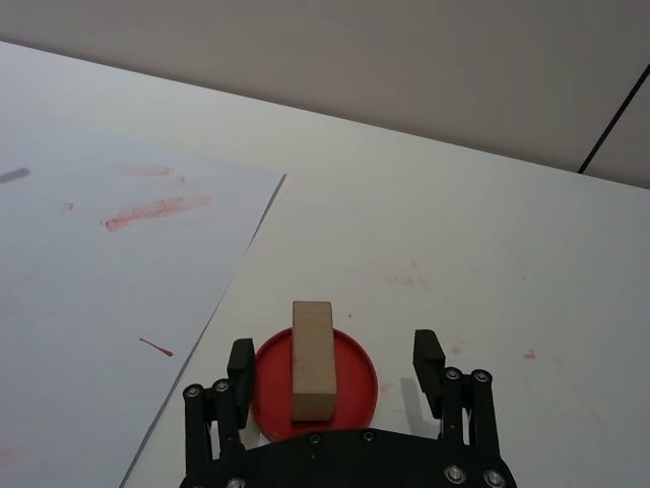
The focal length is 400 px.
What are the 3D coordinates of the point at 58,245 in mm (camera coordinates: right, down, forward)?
(-179, 1, 269)

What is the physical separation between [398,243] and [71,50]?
427mm

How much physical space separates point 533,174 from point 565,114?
0.183ft

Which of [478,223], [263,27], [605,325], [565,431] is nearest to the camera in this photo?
[565,431]

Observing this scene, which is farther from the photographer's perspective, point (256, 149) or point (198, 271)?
point (256, 149)

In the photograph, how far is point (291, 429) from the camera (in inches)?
7.37

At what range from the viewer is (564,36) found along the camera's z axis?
0.998 ft

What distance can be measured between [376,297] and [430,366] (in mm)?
99

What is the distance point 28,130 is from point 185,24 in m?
0.173

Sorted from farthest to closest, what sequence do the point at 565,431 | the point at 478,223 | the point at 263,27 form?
the point at 263,27, the point at 478,223, the point at 565,431

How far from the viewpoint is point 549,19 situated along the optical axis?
0.982 ft

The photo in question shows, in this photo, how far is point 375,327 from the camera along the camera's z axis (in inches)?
9.55

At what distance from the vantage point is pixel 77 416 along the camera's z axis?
19.5cm

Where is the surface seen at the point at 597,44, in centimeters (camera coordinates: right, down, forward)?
(21.0, -15.2, 30.2)

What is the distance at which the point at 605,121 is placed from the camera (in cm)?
34.1

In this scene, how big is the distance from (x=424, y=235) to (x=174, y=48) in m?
0.319

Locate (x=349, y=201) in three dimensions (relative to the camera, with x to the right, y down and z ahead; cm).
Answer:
(2.2, -3.4, 32.3)

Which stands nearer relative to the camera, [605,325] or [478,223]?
[605,325]

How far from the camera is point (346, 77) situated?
0.380 metres

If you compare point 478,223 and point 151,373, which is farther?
point 478,223

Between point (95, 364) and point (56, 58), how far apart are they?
0.362 m

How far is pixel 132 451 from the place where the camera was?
186 mm

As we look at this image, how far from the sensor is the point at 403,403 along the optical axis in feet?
0.690
